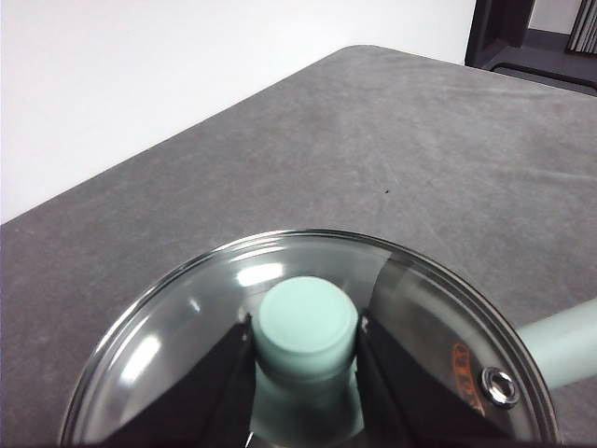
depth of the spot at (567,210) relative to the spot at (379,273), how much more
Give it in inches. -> 9.4
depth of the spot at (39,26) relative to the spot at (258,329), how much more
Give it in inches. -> 11.3
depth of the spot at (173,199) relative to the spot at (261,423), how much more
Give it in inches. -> 13.4
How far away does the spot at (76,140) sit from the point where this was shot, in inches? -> 18.3
